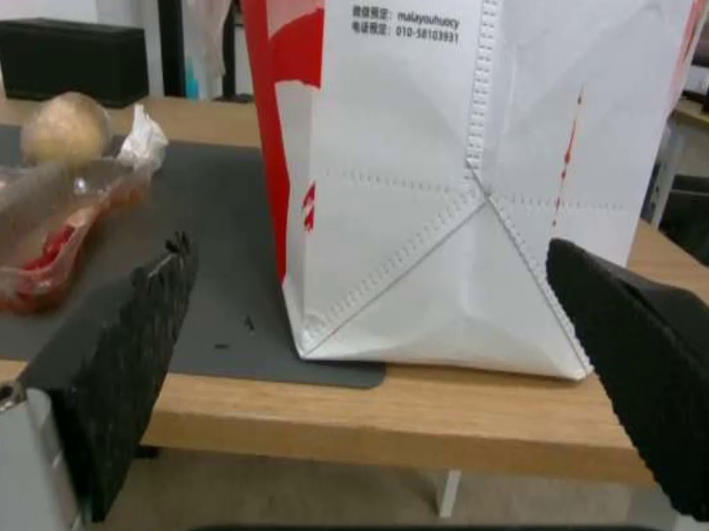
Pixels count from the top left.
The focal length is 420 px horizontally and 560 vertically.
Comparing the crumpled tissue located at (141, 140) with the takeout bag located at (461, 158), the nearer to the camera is the takeout bag.
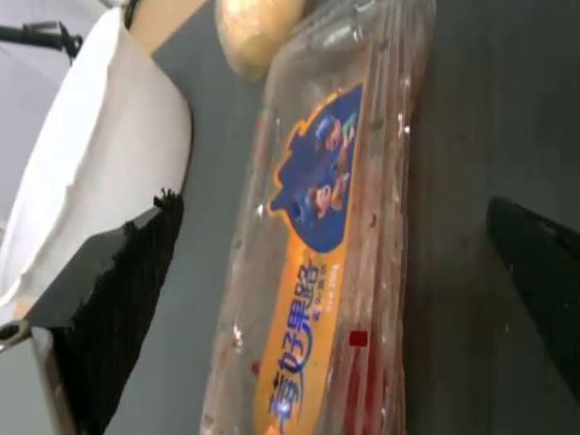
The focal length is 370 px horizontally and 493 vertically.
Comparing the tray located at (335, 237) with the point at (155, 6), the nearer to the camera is the tray located at (335, 237).
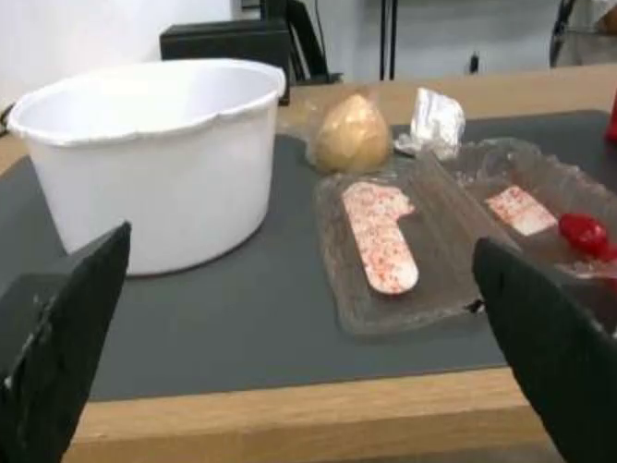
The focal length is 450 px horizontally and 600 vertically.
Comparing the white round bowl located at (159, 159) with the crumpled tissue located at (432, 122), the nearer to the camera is the white round bowl.
